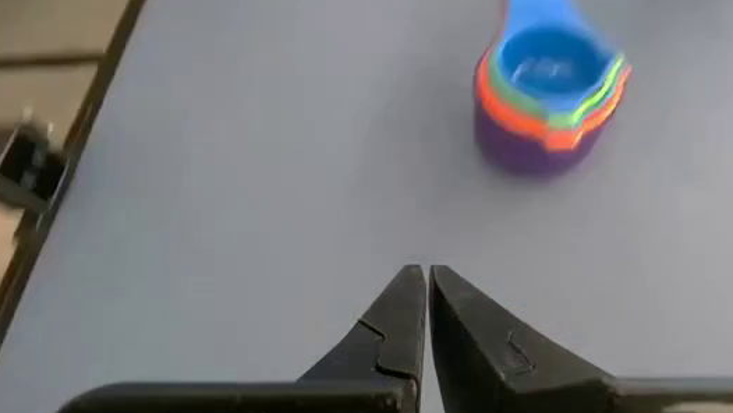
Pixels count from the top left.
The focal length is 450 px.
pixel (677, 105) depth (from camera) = 280 millimetres.
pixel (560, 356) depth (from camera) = 64 millimetres.
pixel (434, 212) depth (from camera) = 272 millimetres.
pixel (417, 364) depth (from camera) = 64 millimetres.
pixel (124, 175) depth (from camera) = 320 millimetres.
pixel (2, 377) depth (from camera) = 266 millimetres.
